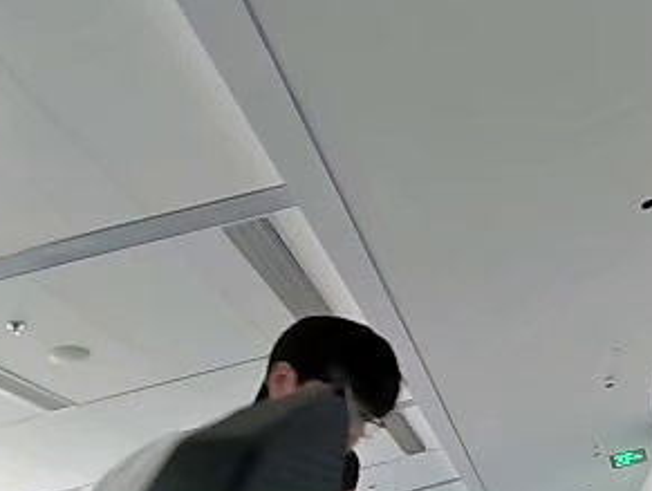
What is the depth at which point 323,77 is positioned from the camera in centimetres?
146.1

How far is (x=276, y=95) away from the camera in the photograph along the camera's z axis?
147.6 cm

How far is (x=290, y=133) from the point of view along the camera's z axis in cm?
156.0

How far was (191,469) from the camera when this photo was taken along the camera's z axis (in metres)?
0.07

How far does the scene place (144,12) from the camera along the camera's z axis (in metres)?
1.53

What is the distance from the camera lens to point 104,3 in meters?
1.52

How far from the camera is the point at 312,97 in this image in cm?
149.5

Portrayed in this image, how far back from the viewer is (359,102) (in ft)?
4.96
